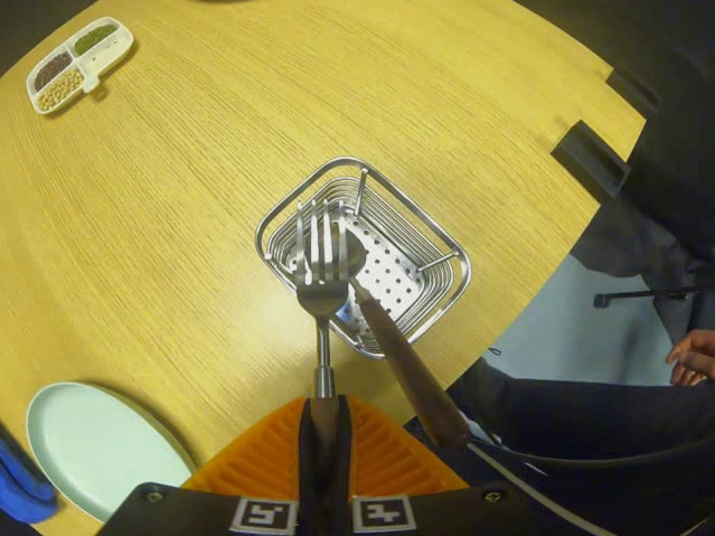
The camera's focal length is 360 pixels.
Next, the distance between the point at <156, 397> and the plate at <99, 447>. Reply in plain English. Straight line: 99 mm.
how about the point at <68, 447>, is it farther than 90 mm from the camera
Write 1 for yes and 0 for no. 1
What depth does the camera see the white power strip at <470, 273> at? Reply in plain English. There isn't a white power strip in this view.
